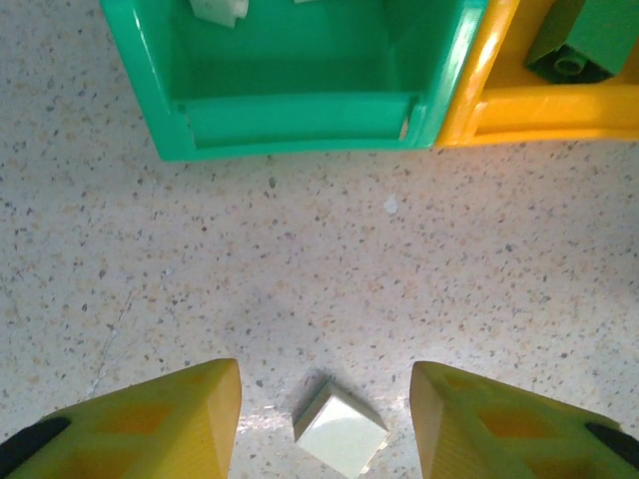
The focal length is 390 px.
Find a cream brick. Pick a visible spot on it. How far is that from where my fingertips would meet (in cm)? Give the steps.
Where the fingertips would meet: at (324, 381), depth ≈ 9.3 cm
Cream brick: at (339, 429), depth ≈ 19.6 cm
Forward = object depth − fingertip depth = 19.6 − 9.3 = 10.3 cm
Right of the fingertips ≈ 0.9 cm
Down from the fingertips ≈ 6.2 cm
Distance = √(forward² + right² + down²) = √(10.3² + 0.9² + 6.2²) = 12.1 cm
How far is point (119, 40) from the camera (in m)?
0.120
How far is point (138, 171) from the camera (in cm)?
19.0
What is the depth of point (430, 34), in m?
0.151
